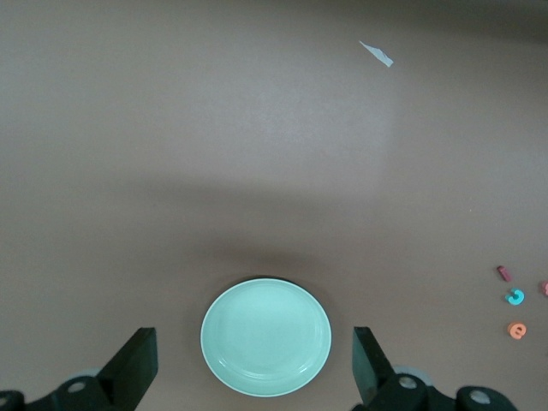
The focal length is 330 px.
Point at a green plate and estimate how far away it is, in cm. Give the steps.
Location: (265, 330)
Opposite edges: (201, 337), (330, 337)
Apparent span = 330 − 201 = 129 px
Actual span ≈ 19.7 cm
Distance = focal length × actual span ÷ apparent span = 330 × 19.7 ÷ 129 = 50.4 cm
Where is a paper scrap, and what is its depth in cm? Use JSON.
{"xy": [375, 51], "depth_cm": 45.6}
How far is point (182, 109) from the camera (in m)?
0.464
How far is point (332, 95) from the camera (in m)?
0.465
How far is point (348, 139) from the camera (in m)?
0.477
